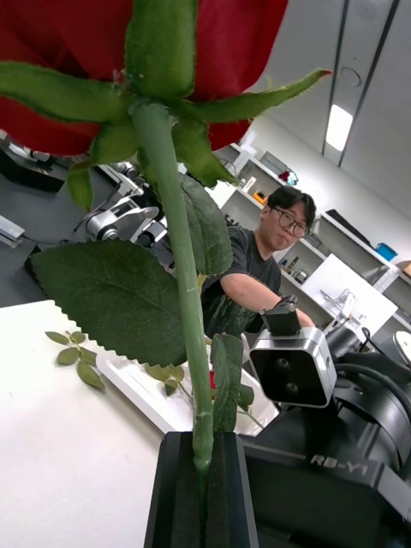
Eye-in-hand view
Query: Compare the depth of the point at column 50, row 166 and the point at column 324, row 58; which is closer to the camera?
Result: The point at column 324, row 58.
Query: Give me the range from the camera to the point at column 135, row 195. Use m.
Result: Approx. 2.19 m.
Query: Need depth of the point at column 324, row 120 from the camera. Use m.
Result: Approx. 4.48 m.
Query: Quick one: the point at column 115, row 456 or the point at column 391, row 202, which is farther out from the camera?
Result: The point at column 391, row 202.
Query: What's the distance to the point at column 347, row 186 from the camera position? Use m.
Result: Approx. 5.43 m.
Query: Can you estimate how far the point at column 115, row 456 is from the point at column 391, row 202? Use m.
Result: Approx. 5.77 m.
